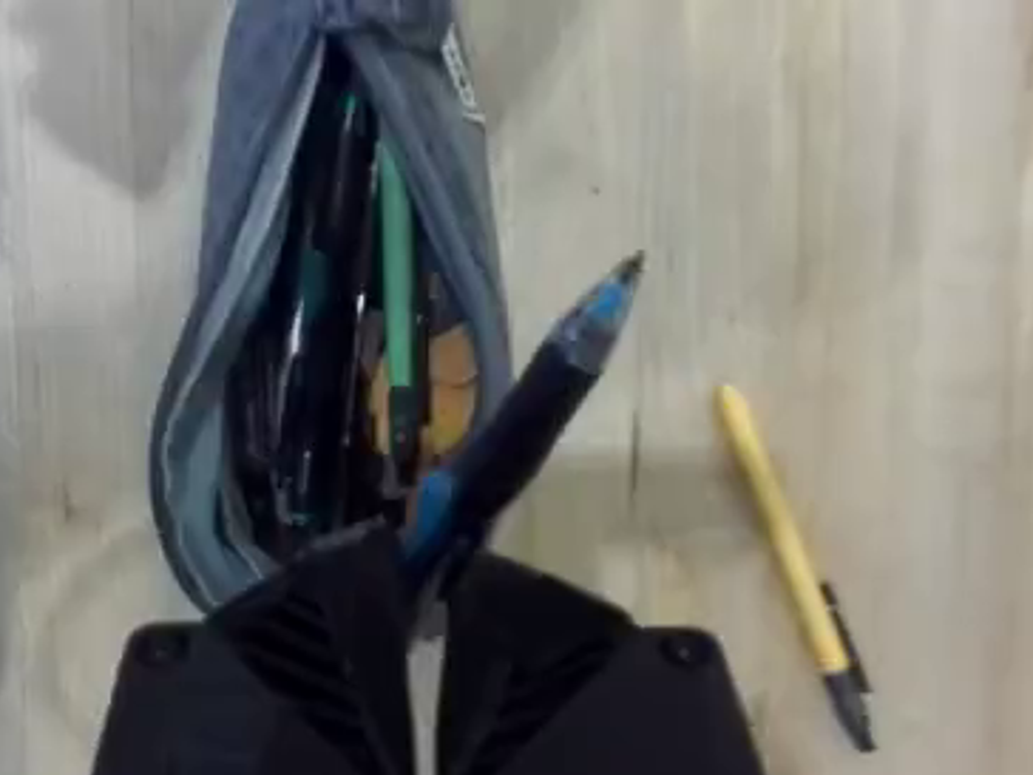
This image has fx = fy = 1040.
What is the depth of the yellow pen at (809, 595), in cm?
38.2
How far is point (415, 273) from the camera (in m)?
0.334
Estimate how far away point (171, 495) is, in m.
0.300
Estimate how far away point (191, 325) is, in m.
0.302
